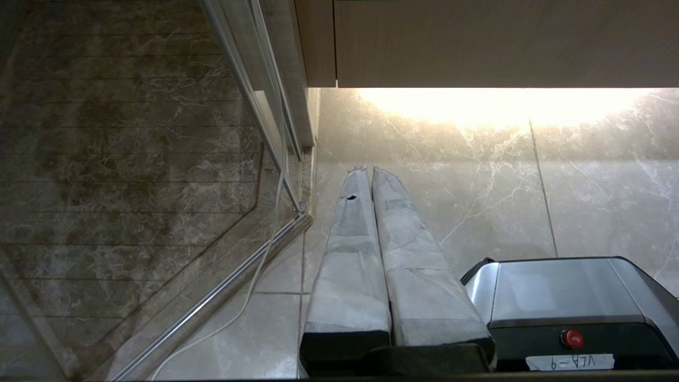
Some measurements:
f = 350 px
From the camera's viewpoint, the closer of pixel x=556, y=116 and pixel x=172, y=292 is pixel x=172, y=292.
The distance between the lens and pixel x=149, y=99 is 33.1in.
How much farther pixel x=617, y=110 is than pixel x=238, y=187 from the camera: 4.6in.
